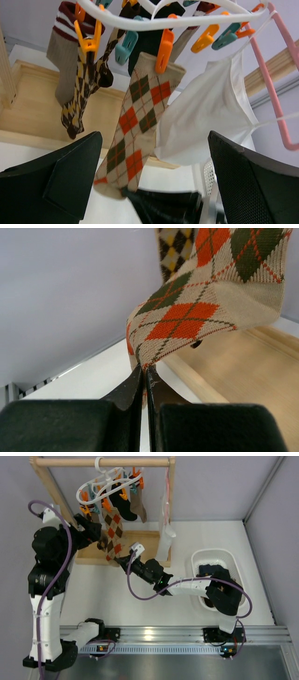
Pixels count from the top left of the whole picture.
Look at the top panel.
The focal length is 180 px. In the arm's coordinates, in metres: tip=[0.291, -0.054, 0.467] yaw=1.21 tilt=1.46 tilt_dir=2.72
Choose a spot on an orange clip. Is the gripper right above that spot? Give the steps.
Orange clip: pixel (164, 49)
Spot straight below the gripper: (79, 199)
Error right in the picture ≈ 0.018 m
Error up in the picture ≈ 0.122 m
Picture right, in the arm's axes = (cos(yaw), sin(yaw)) = (cos(1.21), sin(1.21)) = (0.353, 0.936)
Picture up, in the arm's axes = (-sin(yaw), cos(yaw)) = (-0.936, 0.353)
Move = error right × picture right + error up × picture up = 0.018 × (0.353, 0.936) + 0.122 × (-0.936, 0.353) = (-0.108, 0.060) m
Goal = tip + move = (0.291, -0.054) + (-0.108, 0.060) = (0.183, 0.006) m
Distance to move = √((-0.108)² + 0.060²) = 0.124 m
Lined up (within 0.02 m)? 0.124 ≥ 0.02, so no
